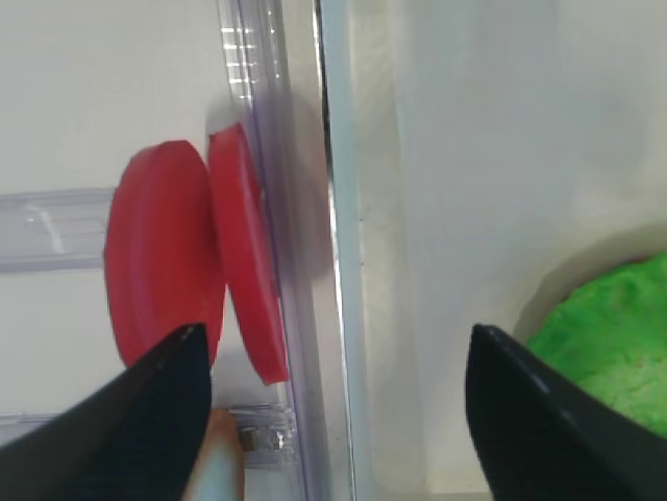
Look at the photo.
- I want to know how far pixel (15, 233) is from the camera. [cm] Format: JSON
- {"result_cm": 21.8}
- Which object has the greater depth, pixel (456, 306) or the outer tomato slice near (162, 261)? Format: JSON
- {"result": "pixel (456, 306)"}
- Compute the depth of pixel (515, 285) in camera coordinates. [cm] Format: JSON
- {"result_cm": 21.8}
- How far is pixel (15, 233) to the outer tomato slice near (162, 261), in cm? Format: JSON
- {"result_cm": 11.9}
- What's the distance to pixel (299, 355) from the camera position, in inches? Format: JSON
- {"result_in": 9.3}
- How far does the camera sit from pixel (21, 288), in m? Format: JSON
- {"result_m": 0.229}
